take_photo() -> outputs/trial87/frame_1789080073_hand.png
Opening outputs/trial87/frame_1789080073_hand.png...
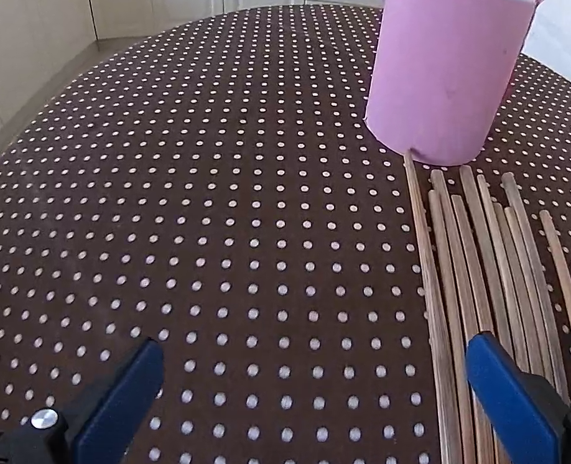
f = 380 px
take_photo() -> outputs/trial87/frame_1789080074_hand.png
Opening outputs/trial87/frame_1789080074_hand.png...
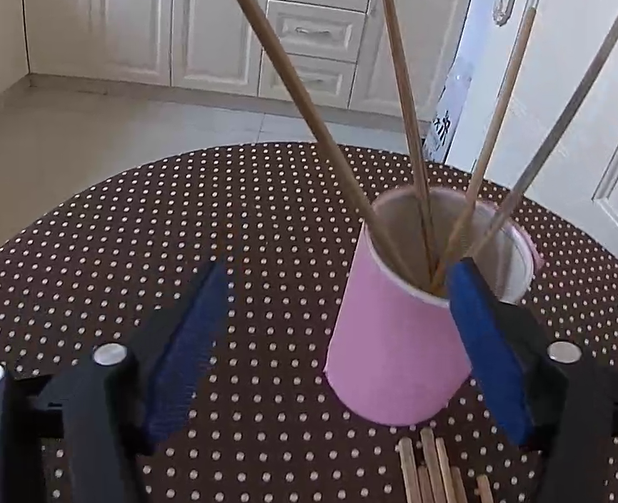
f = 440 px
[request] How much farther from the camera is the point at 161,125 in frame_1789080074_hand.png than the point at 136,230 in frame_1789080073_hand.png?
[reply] 160.6 cm
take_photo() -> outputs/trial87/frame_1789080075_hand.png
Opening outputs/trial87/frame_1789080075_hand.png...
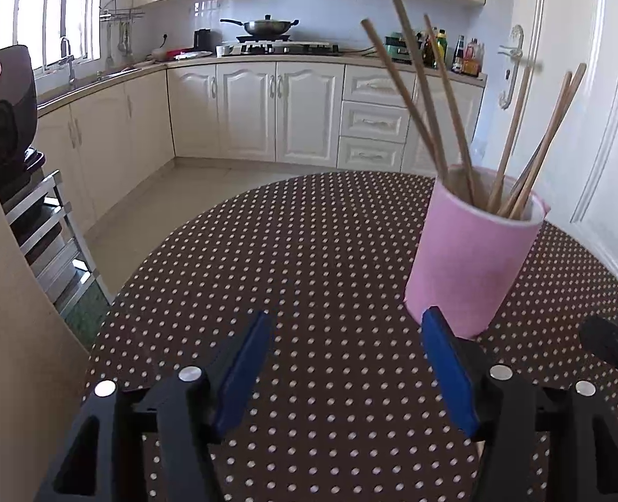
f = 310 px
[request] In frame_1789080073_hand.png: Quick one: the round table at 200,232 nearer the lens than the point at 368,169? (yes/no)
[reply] Yes
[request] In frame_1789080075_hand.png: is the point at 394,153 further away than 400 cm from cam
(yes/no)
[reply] No
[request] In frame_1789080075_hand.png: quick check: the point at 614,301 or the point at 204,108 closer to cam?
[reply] The point at 614,301
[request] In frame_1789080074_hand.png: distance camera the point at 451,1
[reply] Around 156.3 cm
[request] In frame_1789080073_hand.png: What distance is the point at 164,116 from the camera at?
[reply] Around 26.3 cm
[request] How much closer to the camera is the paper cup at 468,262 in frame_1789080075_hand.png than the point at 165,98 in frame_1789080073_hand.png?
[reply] 9.0 cm
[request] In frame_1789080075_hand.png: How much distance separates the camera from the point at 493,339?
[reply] Around 24.7 cm
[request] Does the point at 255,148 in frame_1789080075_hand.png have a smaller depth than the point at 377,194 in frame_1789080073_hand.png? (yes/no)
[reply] No
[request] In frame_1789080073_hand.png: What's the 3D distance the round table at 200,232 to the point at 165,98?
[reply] Around 14.2 cm
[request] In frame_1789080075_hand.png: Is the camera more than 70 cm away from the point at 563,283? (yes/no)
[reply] No
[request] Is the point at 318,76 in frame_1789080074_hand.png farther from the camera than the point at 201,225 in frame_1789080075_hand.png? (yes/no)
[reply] Yes
